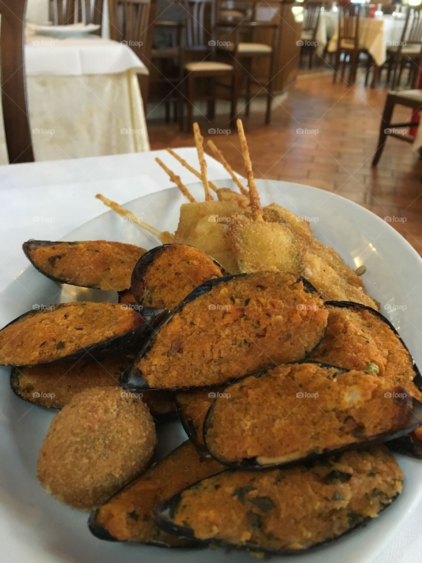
Let me check the distance from the surface at (328, 378) to the mussel shell near (190, 534). Reply in plain English. Answer: Approximately 2.4 inches.
Let me check the distance from the wooden skewer near (249, 174) to the breaded fried croquette near (96, 447). Reply in plain English. Answer: Approximately 6.1 inches.
Let me check the distance from the surface at (39, 219) to the surface at (282, 405). Reply in plain English. Answer: Approximately 7.6 inches.
Quick one: the breaded fried croquette near (96, 447) or the wooden skewer near (249, 174), which is farther out from the camera? Reply in plain English. Answer: The wooden skewer is the more distant one.
In this picture, how far from the camera is the mussel shell near (190, 534)? Reply in plain English. Answer: 6.4 inches or so.
